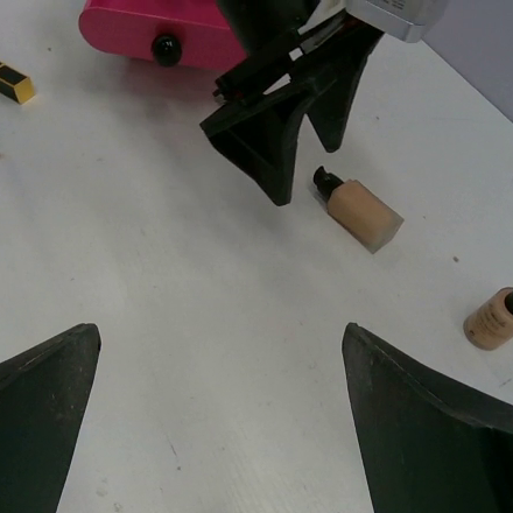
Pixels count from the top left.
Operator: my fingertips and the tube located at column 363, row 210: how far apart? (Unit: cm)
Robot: 32.5 cm
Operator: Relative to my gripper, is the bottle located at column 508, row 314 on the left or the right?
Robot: right
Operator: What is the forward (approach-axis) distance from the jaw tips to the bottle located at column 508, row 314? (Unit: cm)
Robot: 13.4 cm
